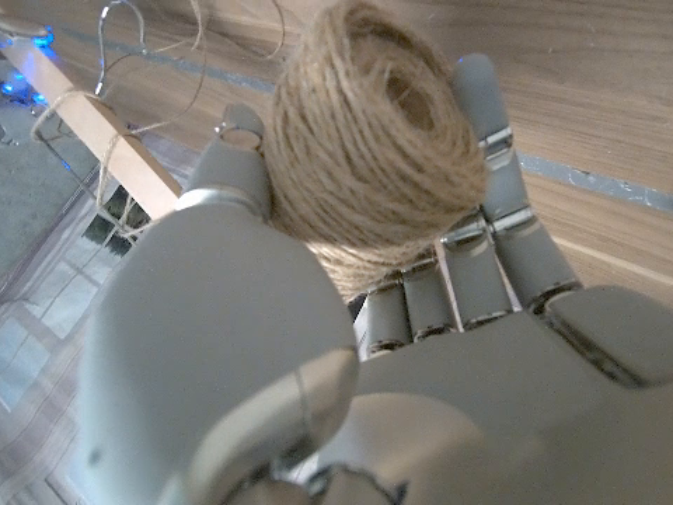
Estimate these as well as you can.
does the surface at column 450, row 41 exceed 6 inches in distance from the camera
Yes.
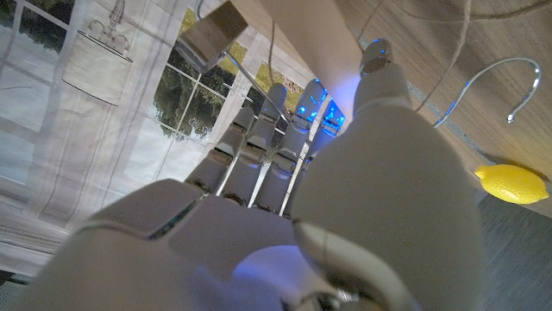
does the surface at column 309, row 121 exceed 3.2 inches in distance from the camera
Yes.
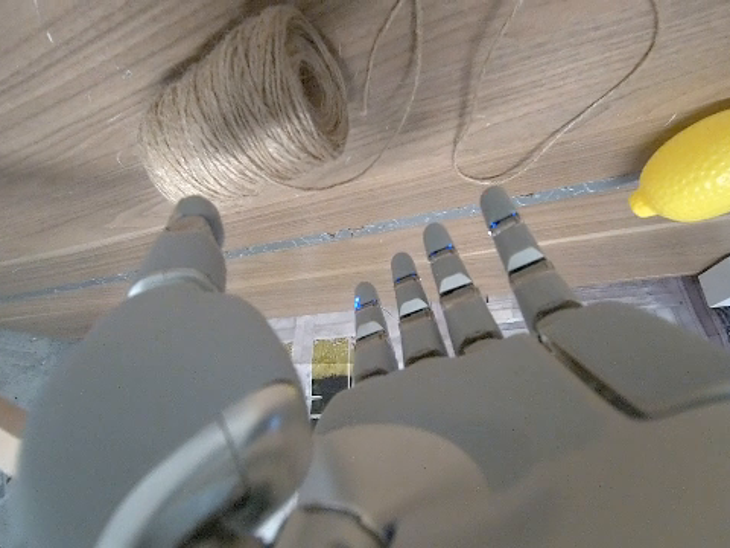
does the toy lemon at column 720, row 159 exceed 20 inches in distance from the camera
No.
